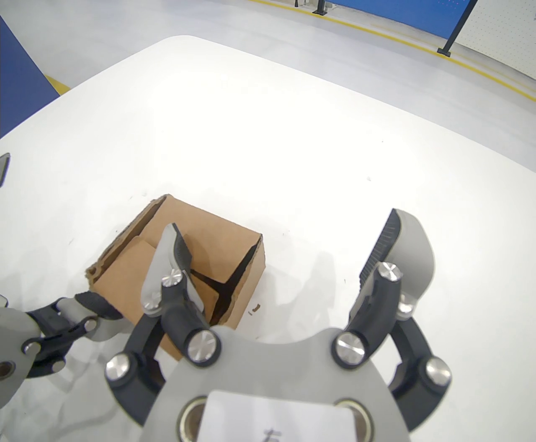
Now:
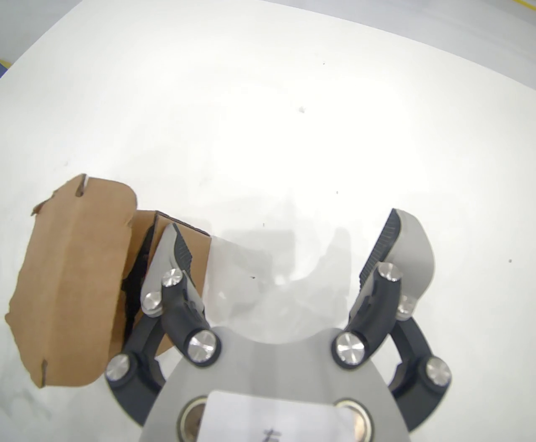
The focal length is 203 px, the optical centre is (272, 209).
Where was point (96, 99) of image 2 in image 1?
[177, 138]
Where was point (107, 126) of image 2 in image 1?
[189, 166]
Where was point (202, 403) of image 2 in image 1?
on the gripper
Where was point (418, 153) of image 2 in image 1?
[469, 230]
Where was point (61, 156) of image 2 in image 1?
[139, 186]
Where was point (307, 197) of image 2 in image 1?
hidden
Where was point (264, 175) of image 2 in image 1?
[342, 234]
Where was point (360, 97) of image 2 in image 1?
[416, 175]
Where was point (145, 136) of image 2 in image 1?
[227, 181]
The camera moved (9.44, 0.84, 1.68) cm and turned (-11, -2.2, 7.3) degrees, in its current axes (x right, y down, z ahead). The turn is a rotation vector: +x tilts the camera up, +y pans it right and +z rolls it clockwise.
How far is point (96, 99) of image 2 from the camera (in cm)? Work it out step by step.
Match in image 1: (177, 138)
Lens distortion: too large to triangulate
Estimated depth ≈ 24.9 cm
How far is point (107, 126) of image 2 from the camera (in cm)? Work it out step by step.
Match in image 1: (189, 166)
Lens distortion: too large to triangulate
Estimated depth ≈ 23.3 cm
